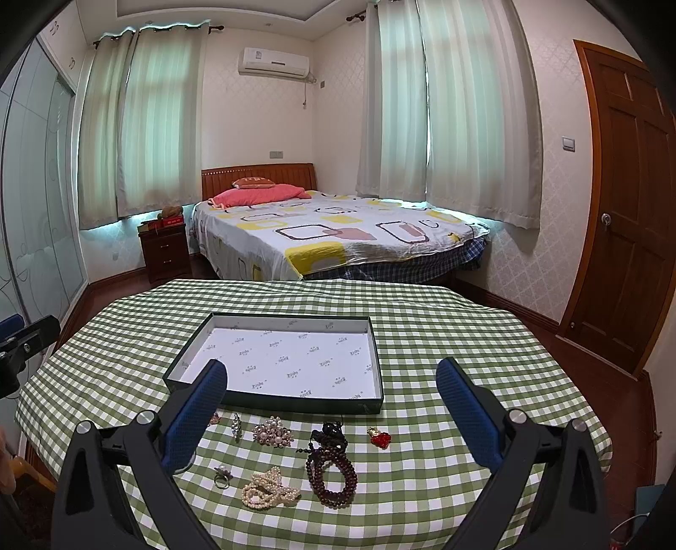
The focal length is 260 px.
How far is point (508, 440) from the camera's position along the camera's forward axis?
5.6cm

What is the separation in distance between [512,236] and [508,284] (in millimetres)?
337

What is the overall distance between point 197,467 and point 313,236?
0.843m

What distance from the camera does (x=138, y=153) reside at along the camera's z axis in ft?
5.539

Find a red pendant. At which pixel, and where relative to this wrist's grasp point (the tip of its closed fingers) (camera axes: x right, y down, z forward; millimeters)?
[379,438], offset (60, 147, 150)

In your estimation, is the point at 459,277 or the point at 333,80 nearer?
the point at 459,277

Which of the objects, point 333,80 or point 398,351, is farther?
point 333,80

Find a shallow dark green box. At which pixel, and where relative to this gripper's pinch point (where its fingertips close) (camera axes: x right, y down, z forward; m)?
(270, 403), offset (-0.082, 0.118, 0.193)

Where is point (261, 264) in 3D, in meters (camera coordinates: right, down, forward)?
(-0.250, -0.093, 0.921)

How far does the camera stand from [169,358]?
1.370ft

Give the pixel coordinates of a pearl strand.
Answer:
(270, 493)

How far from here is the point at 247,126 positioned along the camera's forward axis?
2.354 metres

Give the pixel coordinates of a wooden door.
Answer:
(630, 203)

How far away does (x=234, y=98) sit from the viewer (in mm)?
2110

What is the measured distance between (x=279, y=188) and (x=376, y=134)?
1064 millimetres

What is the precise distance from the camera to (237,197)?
216.3 centimetres

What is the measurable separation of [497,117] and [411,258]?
119.7 cm

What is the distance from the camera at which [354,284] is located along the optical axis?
2.453ft

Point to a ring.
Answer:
[222, 474]

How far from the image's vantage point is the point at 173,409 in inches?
2.76

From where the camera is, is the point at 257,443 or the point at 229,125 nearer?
the point at 257,443

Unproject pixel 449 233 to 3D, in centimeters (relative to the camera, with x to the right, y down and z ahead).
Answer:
(67.3, -31.8, 132.5)
